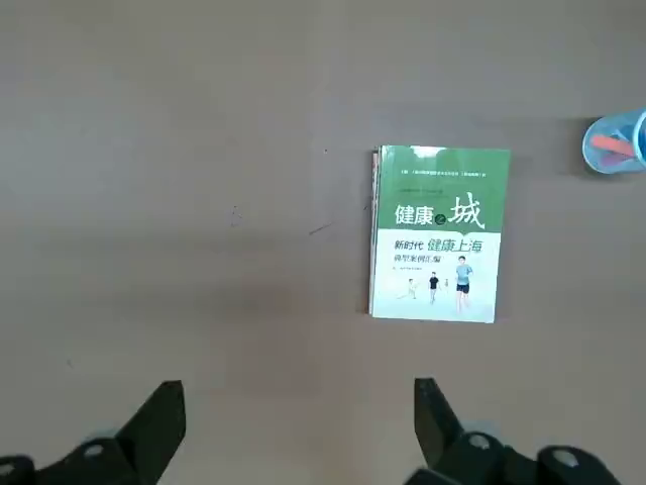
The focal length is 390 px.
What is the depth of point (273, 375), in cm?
60.7
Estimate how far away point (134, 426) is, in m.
0.109
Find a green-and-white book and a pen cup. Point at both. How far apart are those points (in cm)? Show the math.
Green-and-white book: at (436, 233), depth ≈ 54.0 cm
Pen cup: at (616, 143), depth ≈ 53.3 cm
Difference across the image ≈ 27.6 cm
Depth difference = 54.0 − 53.3 = 0.7 cm
Straight-line distance = √(difference across the image² + depth difference²) = √(27.6² + 0.7²) = 27.6 cm
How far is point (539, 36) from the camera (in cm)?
54.5
